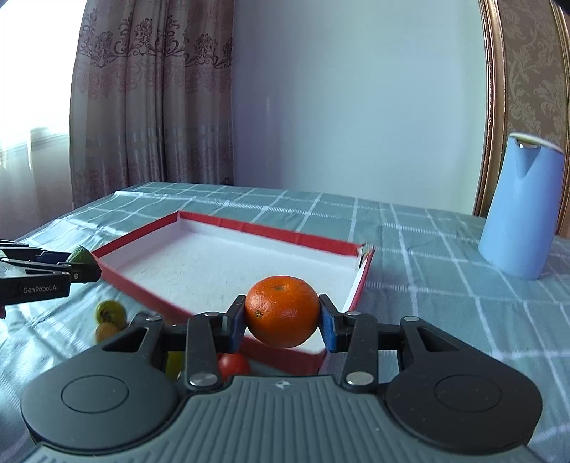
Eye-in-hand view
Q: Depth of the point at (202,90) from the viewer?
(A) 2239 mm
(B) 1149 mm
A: (B)
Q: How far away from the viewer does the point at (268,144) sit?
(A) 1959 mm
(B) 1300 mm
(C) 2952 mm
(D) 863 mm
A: (B)
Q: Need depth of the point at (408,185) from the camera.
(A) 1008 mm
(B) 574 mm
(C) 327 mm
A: (A)
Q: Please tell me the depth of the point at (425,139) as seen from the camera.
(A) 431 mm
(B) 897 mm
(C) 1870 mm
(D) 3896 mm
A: (B)
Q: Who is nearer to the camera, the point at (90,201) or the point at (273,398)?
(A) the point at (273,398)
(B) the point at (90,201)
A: (A)
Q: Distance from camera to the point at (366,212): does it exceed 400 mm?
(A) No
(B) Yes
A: (B)
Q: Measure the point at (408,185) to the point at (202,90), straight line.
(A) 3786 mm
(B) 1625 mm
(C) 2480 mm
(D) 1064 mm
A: (D)
